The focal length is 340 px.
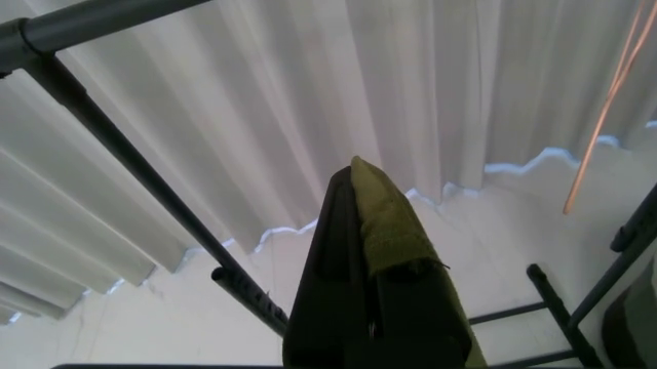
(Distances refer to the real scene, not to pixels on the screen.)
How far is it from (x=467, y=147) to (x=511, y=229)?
0.343m

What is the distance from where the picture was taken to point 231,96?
956mm

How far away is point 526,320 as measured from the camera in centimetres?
102.4

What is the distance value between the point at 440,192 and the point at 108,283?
59.04 inches

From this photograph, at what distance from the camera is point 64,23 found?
255 mm

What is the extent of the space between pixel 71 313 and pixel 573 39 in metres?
2.181

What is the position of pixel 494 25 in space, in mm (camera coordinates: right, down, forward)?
(448, -436, 886)

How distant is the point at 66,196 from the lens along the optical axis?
1.078 metres

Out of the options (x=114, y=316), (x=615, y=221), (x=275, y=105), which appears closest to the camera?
(x=275, y=105)

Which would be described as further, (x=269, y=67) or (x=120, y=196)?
(x=120, y=196)

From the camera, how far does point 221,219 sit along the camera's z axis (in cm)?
126.5

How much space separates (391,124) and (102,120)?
92.8cm

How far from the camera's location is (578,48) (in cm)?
103.0

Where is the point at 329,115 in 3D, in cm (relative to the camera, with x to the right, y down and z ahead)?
(0.6, -23.1, 107.2)

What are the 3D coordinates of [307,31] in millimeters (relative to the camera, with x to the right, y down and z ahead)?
(-51, -408, 865)

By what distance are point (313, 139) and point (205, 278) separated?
780 mm

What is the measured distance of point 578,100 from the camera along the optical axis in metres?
1.171

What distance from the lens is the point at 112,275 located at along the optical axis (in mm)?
1460

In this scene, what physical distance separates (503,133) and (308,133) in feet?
2.413

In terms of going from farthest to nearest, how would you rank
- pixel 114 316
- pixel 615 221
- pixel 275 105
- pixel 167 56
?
pixel 114 316 → pixel 615 221 → pixel 275 105 → pixel 167 56

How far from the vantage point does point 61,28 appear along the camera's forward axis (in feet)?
0.840

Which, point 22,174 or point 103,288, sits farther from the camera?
point 103,288

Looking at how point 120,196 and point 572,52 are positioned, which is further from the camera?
point 120,196
